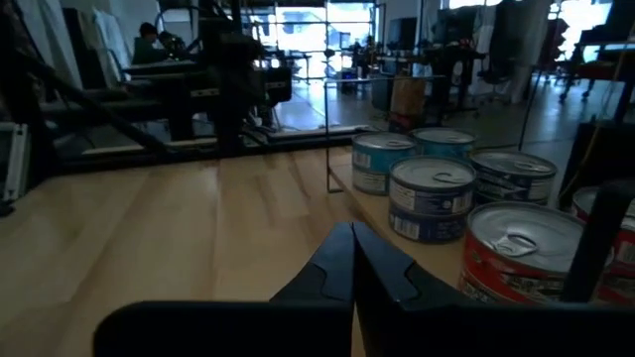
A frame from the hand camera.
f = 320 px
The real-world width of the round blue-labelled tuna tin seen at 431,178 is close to 79 millimetres.
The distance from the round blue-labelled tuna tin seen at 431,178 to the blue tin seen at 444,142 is 124 millimetres.
